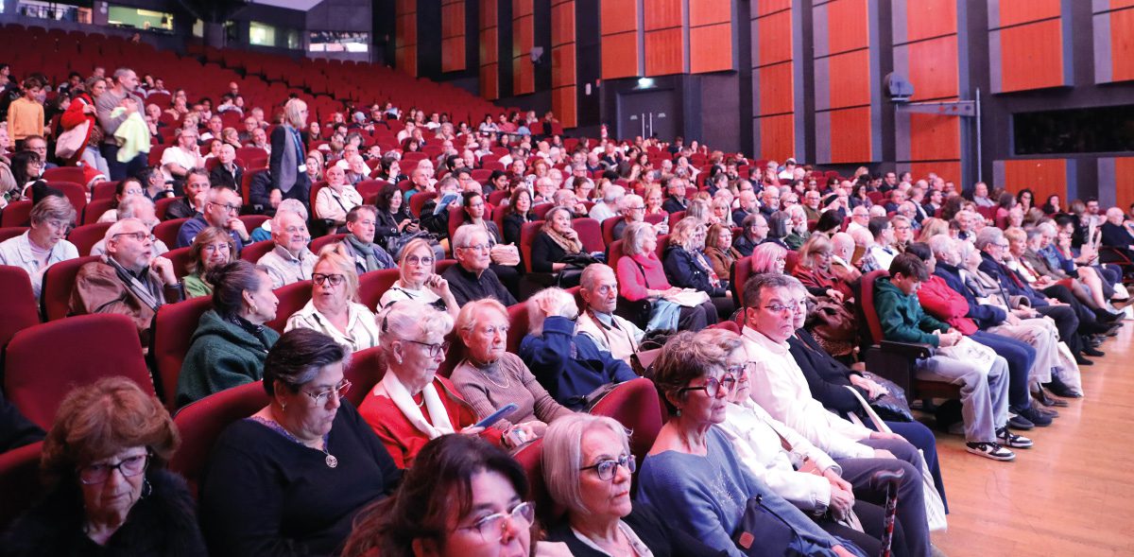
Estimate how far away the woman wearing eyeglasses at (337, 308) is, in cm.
234.2
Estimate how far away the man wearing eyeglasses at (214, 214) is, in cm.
344.7
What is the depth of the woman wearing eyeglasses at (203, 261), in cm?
259.2
